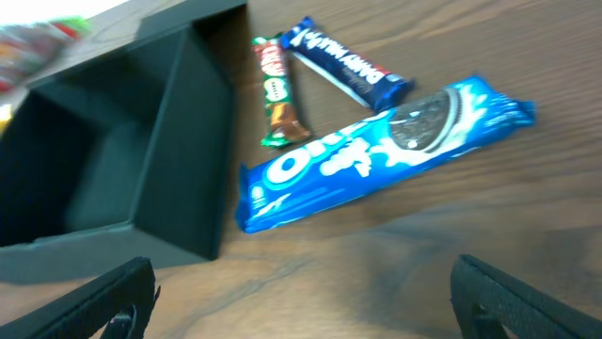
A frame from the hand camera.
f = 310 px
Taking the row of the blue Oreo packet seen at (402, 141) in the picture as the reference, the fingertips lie below it.
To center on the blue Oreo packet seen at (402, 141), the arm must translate right.
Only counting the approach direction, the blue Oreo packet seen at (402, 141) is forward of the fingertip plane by 4 in.
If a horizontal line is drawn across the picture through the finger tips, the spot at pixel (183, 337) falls below it.
